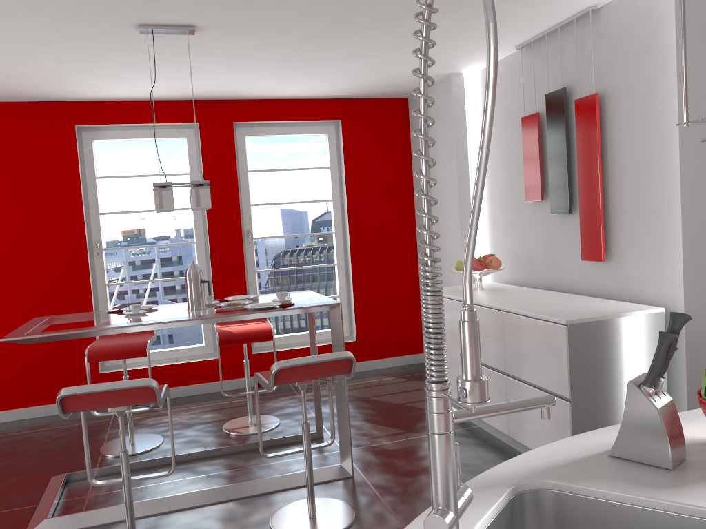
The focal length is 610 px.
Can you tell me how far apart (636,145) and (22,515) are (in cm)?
390

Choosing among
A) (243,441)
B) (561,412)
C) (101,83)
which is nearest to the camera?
(561,412)

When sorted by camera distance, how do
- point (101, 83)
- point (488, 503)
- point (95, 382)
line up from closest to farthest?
point (488, 503), point (101, 83), point (95, 382)

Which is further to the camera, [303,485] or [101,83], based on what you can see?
[101,83]

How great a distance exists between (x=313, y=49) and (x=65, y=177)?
2455 millimetres

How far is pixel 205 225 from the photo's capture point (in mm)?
5548

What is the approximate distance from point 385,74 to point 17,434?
3.99 meters

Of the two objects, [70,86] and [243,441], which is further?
[70,86]

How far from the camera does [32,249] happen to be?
5.03 metres

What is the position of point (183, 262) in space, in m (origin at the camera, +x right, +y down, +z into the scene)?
(-1.52, -0.02, 5.50)

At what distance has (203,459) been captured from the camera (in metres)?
3.89

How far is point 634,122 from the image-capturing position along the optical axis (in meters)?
3.41

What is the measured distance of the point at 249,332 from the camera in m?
4.30

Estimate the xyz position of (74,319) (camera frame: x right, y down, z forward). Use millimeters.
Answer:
(-1571, 313, 3445)

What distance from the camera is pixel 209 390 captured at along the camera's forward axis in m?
5.48

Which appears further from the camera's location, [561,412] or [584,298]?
[584,298]

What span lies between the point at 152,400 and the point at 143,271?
3032 mm

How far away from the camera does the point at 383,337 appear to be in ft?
19.5

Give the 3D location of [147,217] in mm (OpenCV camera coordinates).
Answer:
(-1812, -417, 5400)

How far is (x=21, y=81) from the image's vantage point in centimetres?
436

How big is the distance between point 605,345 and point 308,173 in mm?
3417

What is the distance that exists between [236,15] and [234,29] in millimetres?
233

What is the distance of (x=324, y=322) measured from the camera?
5.91 metres
